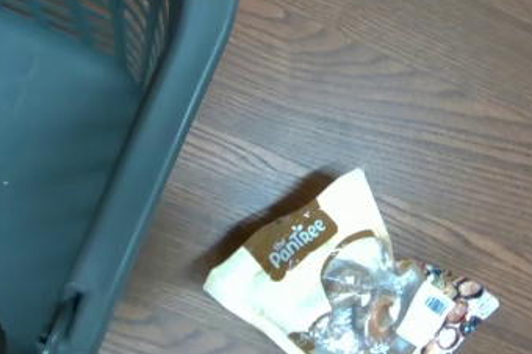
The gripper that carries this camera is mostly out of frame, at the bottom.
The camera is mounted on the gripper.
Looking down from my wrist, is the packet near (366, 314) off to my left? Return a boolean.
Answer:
False
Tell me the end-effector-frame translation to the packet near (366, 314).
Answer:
Right: 8.2 cm, down: 22.0 cm, forward: 24.9 cm
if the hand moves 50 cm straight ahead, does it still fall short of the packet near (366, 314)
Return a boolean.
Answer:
False
